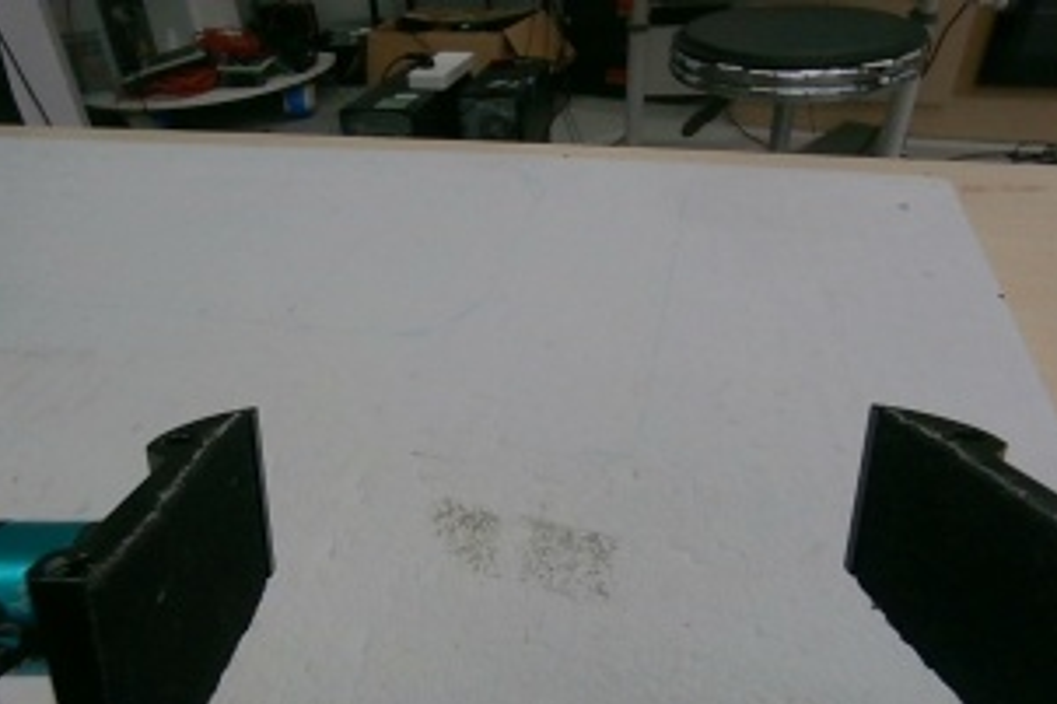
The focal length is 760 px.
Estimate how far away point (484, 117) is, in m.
1.684
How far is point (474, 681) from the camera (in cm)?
16.8
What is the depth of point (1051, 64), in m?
1.978
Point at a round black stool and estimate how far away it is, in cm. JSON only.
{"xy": [782, 54], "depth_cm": 89.7}
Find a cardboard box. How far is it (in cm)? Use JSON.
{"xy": [526, 40], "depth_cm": 245.9}
